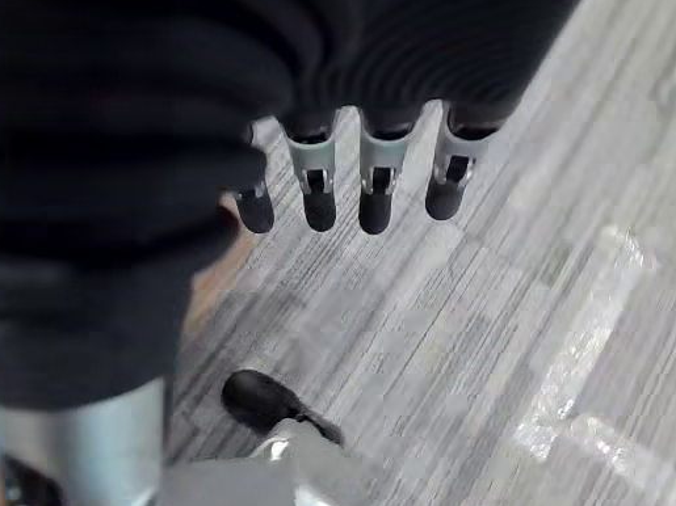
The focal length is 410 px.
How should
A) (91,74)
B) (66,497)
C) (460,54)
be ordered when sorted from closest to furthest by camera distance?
(91,74), (460,54), (66,497)

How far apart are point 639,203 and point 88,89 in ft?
2.73

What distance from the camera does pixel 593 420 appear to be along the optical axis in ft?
1.97

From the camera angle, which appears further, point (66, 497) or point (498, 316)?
point (498, 316)

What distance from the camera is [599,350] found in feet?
2.07

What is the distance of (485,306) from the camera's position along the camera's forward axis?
624 mm

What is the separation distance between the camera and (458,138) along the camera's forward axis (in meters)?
0.15

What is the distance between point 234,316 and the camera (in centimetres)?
56.9

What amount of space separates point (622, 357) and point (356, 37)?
73.4 centimetres

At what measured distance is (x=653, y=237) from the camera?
686 millimetres

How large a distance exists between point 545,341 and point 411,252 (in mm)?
238

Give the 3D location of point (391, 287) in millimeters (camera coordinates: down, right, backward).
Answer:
(52, 79, -613)

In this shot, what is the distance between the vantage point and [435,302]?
2.021 feet

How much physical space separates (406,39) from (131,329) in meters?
0.06

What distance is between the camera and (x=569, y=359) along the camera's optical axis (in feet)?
2.05

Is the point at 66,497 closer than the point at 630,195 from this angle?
Yes

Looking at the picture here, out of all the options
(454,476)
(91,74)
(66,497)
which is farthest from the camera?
(454,476)

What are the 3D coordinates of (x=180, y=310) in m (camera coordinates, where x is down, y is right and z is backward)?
(0.010, -0.026, -0.068)

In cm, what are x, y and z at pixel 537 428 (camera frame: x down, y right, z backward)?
(25.7, 29.1, -59.8)

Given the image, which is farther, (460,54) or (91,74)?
(460,54)

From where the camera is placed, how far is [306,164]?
0.18m

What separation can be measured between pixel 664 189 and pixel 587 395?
1.207 feet
